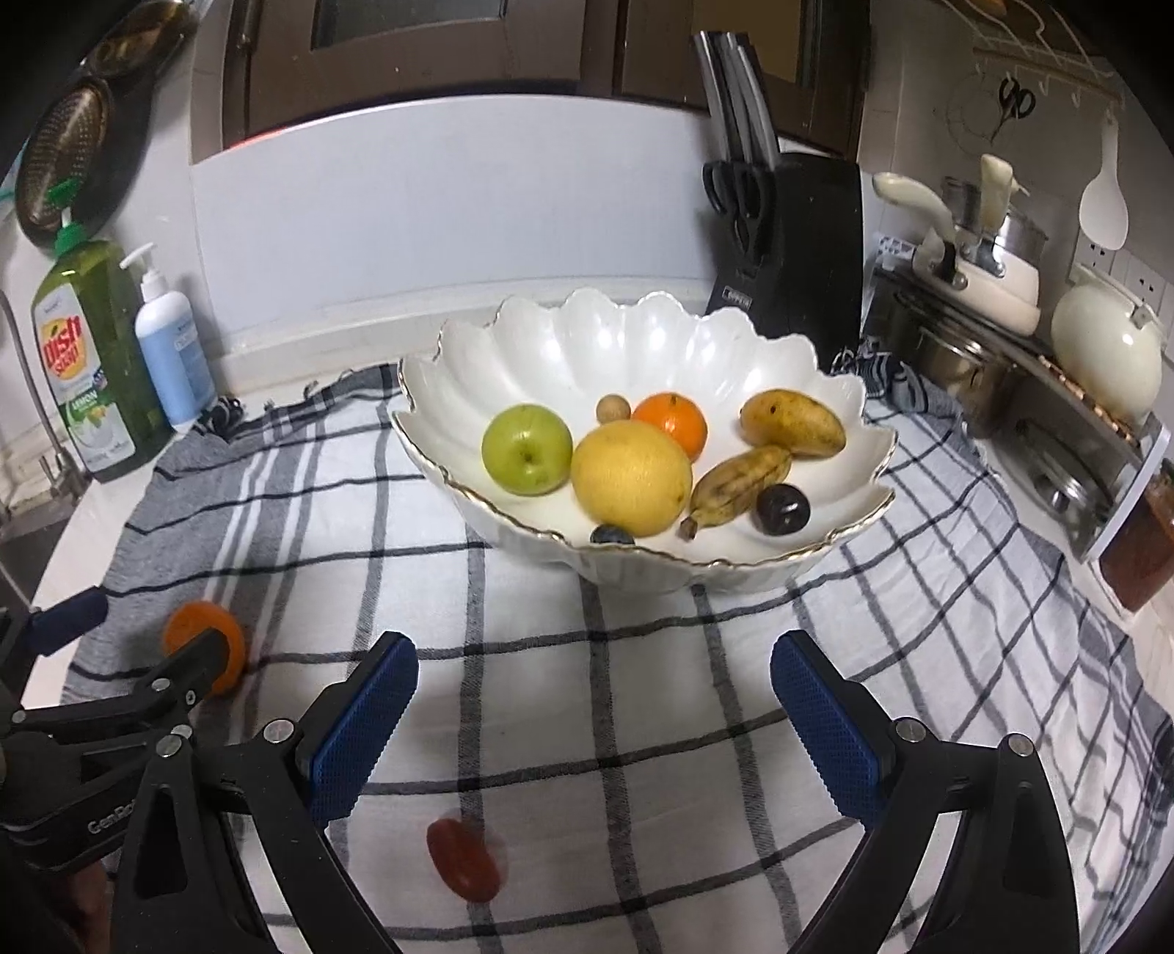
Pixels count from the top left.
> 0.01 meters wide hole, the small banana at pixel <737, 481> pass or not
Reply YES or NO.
NO.
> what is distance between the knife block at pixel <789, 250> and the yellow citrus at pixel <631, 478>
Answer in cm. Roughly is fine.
Roughly 27 centimeters.
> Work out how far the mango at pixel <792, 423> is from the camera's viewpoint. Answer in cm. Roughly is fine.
Roughly 24 centimeters.
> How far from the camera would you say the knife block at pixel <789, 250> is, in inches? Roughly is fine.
Roughly 12 inches.
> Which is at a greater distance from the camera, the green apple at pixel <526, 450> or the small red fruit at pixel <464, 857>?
The green apple.
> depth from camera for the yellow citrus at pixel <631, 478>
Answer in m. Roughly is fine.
Roughly 0.20 meters.
